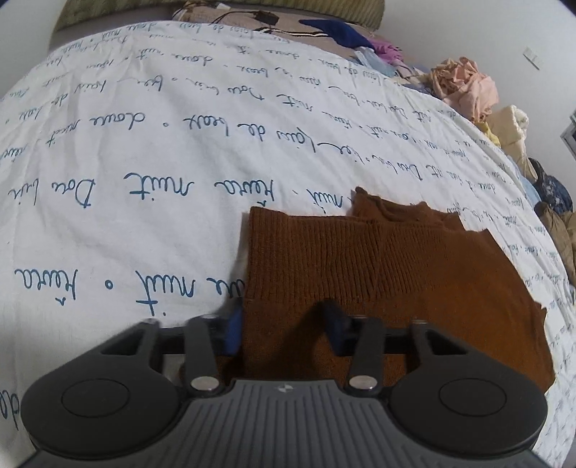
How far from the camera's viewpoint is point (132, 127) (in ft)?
0.552

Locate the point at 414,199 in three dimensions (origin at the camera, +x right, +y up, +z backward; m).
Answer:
(0.141, 0.046, -0.273)

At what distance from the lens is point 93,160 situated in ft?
0.469

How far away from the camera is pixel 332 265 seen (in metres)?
0.175

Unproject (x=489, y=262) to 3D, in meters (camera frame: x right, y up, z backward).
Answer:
(0.250, -0.026, -0.265)

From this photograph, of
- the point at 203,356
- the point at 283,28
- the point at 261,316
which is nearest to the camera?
the point at 203,356

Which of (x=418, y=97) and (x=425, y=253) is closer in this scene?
(x=425, y=253)

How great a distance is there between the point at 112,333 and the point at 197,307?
4.6cm

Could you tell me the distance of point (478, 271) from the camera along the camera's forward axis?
24.8cm

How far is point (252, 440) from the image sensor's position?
45mm

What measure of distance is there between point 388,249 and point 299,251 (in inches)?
2.96

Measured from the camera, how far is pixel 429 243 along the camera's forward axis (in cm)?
22.2

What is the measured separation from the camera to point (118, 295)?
11.4cm

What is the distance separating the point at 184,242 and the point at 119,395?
0.102m

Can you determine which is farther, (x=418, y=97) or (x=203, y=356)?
(x=418, y=97)

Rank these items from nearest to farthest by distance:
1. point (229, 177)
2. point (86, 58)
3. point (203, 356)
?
point (203, 356), point (229, 177), point (86, 58)

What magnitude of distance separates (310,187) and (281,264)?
3.10 inches

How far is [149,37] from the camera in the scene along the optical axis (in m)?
0.242

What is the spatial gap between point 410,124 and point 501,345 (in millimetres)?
347

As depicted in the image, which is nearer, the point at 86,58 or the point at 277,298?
the point at 277,298

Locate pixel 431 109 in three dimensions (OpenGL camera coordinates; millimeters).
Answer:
(315, 284, -475)

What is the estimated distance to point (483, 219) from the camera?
334 millimetres

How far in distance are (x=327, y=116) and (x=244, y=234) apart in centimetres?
20.2
